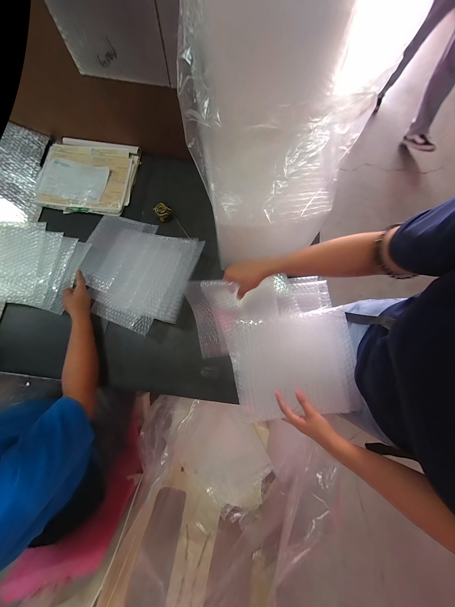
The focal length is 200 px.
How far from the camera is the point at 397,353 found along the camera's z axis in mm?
279

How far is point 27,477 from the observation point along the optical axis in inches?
14.50

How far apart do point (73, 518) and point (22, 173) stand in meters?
1.072

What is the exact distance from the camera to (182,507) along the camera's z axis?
2.267 feet

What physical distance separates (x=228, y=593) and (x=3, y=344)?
36.11 inches

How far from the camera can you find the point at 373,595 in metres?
1.043

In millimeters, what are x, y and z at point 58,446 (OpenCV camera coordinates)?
(-370, 313, 439)

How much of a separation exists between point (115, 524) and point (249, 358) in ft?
2.114

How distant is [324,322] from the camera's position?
476 millimetres

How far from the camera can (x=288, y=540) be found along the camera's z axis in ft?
1.810

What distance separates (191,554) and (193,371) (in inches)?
21.47

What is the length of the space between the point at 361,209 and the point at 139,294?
1.827 m

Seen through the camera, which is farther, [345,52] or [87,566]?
[87,566]

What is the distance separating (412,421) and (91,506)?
2.731 feet

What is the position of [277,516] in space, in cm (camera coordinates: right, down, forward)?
(18.4, 78.6, 74.1)

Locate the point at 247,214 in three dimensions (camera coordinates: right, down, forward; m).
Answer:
(0.043, -0.192, 0.430)

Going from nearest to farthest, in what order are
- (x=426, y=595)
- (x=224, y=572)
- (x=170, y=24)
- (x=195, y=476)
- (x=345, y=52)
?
(x=345, y=52) < (x=170, y=24) < (x=224, y=572) < (x=195, y=476) < (x=426, y=595)

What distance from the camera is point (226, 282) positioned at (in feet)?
1.475

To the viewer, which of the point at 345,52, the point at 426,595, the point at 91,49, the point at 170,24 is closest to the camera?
the point at 345,52

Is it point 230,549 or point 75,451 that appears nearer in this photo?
point 75,451

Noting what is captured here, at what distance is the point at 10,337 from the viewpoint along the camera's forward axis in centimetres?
59.3

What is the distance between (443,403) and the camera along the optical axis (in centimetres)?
24.8

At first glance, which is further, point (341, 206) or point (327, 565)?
point (341, 206)
